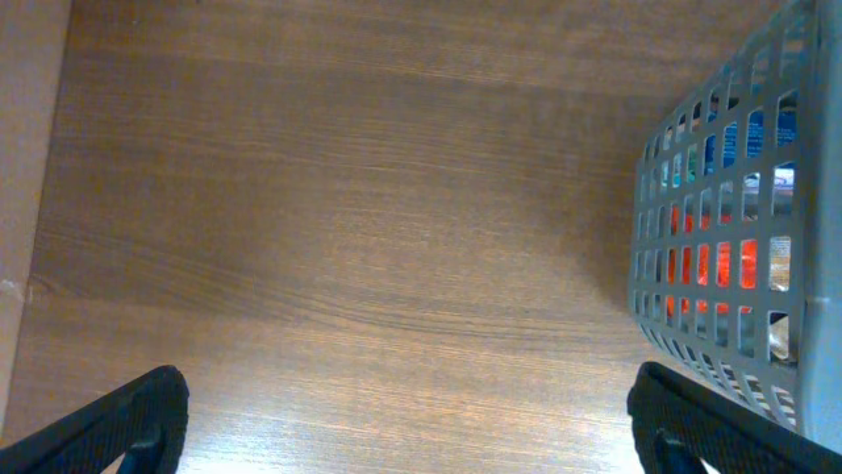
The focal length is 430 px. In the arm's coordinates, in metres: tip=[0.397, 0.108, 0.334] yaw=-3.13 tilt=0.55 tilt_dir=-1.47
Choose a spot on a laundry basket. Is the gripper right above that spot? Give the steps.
Laundry basket: at (767, 159)
Where the gripper would land: (440, 301)
Offset right in the picture ≈ 0.155 m
Offset up in the picture ≈ 0.081 m
Picture right, in the arm's axes = (cos(yaw), sin(yaw)) = (cos(-3.13), sin(-3.13)) = (-1.000, -0.012)
Picture up, in the arm's axes = (-sin(yaw), cos(yaw)) = (0.012, -1.000)
Move = offset right × picture right + offset up × picture up = 0.155 × (-1.000, -0.012) + 0.081 × (0.012, -1.000) = (-0.154, -0.083) m
New position = tip + move = (0.397, 0.108) + (-0.154, -0.083) = (0.243, 0.025) m
Distance to move = √((-0.154)² + (-0.083)²) = 0.175 m
Lined up (within 0.02 m)? 0.175 ≥ 0.02, so no
